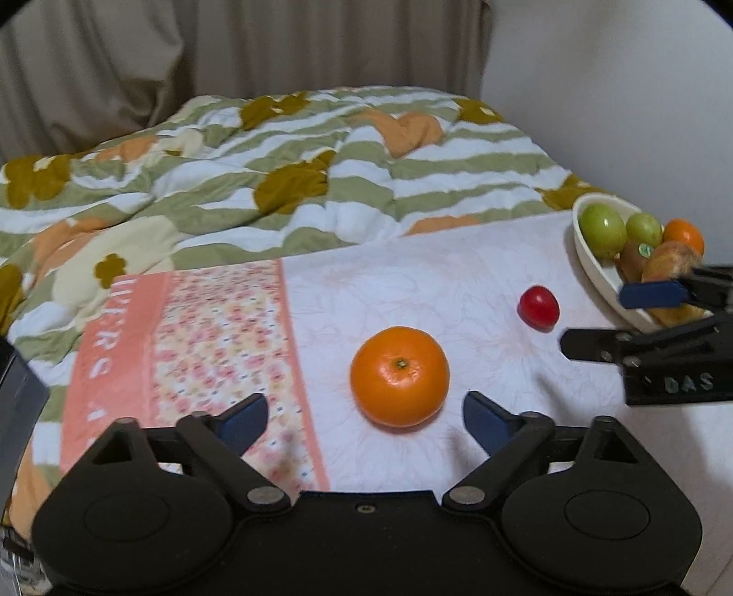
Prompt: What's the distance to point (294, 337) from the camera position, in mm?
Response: 238

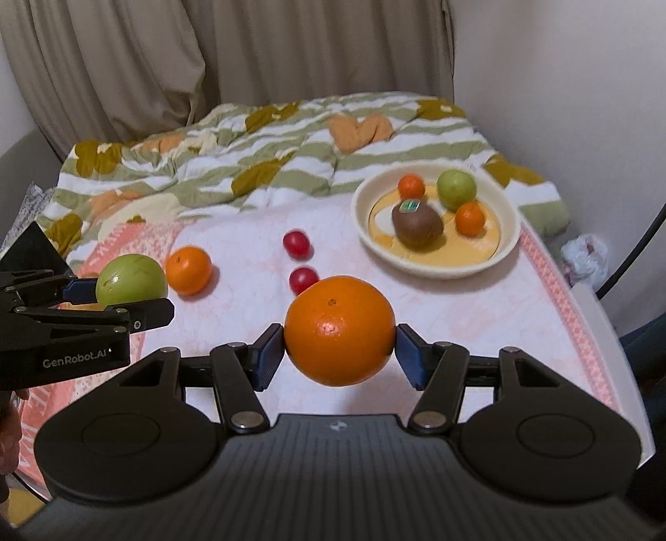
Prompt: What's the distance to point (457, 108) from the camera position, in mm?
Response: 1068

